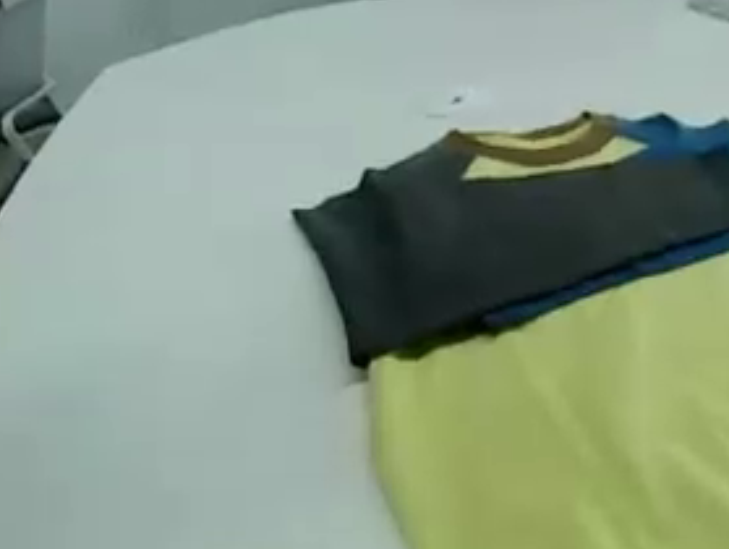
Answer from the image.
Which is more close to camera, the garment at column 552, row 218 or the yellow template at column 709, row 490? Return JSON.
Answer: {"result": "yellow template"}
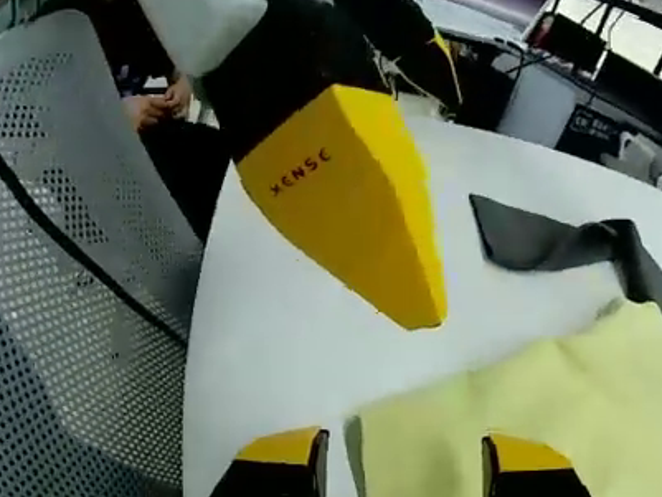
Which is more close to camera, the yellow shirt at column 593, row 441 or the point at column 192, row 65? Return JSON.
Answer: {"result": "point at column 192, row 65"}
